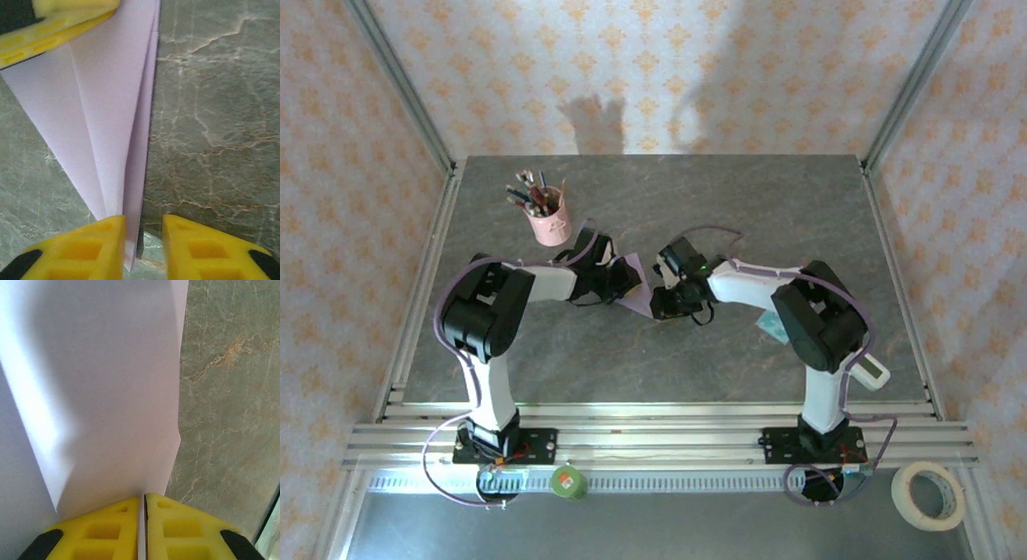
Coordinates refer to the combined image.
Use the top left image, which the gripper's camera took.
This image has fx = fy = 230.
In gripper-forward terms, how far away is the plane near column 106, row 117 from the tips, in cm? About 2.1 centimetres along the axis.
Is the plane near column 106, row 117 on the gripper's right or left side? Confirmed: left.
